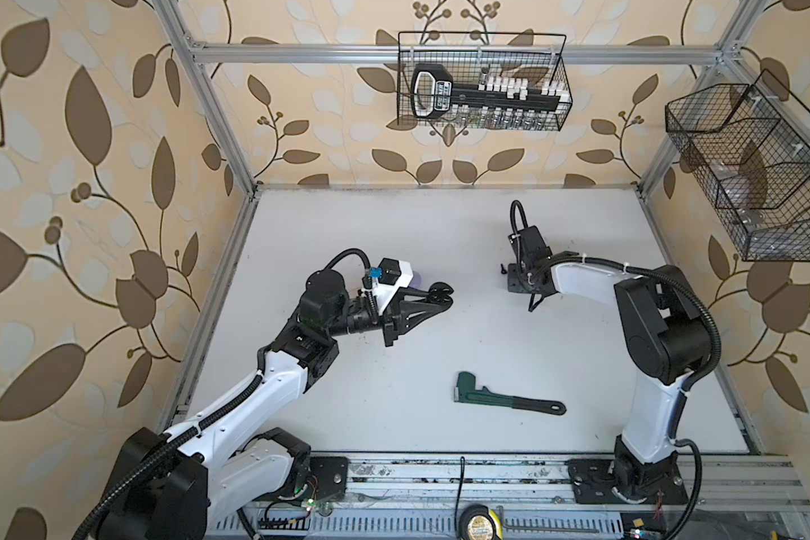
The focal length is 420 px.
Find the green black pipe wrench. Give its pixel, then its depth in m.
(467, 390), 0.847 m
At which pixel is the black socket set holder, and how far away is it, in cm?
(436, 92), 84.7 cm
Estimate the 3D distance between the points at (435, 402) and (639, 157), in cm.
87.4
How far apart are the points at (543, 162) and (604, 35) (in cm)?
36.8
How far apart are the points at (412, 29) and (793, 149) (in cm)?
75.7
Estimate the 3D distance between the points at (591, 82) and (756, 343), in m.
0.671
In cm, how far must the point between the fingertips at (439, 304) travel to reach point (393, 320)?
9.8
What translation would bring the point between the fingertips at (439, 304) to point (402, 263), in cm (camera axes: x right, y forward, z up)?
-5.9, -7.6, 7.5
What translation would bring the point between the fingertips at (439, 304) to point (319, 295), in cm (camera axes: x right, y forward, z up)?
-17.6, -11.1, 3.3
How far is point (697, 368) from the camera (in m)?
0.539
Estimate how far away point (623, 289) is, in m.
0.542
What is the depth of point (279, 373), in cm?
55.1
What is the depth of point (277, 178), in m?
1.249
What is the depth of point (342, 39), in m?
0.929
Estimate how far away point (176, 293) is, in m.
0.923
